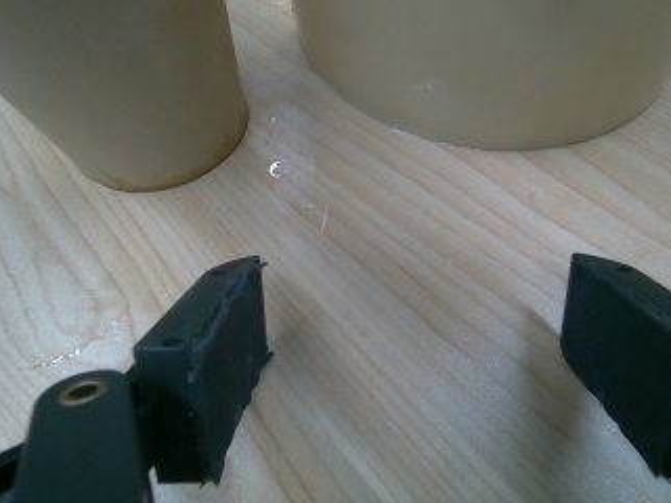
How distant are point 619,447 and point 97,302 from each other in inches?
4.84

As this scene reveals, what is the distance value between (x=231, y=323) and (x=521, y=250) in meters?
0.077

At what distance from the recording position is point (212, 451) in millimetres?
66

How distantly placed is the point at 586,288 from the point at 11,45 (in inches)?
4.48

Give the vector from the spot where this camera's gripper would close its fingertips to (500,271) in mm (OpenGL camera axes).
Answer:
(23, 1, -1)

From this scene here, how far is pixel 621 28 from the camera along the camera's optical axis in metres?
0.099

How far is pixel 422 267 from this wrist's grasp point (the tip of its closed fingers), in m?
0.005

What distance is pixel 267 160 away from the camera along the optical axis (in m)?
0.136

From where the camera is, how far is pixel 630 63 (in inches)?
4.28

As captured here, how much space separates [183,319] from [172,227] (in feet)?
0.204

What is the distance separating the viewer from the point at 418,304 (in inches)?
4.31

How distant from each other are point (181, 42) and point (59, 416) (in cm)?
8.0

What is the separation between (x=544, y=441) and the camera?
0.092m

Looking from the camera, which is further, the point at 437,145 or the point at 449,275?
the point at 437,145

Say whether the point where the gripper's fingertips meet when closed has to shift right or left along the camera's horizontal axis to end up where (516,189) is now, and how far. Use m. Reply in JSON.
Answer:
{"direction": "right", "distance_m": 0.032}

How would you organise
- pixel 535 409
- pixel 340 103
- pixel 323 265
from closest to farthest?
pixel 535 409, pixel 323 265, pixel 340 103

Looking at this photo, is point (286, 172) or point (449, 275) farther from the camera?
point (286, 172)

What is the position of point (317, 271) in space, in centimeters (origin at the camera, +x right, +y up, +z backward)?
(-0.4, -0.5, -11.6)

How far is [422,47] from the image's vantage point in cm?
11.2

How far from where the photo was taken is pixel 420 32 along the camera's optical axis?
0.358 ft

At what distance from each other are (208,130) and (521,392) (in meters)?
0.102

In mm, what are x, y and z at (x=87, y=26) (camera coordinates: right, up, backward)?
(-45, 41, -87)

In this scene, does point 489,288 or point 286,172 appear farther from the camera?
point 286,172

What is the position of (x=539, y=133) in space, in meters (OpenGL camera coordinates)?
(0.058, 0.034, -0.124)

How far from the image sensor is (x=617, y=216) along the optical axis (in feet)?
0.385

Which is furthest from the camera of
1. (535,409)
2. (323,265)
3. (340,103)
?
(340,103)

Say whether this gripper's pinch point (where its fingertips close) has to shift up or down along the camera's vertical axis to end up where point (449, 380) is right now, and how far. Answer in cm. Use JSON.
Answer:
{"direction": "down", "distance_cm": 2.2}
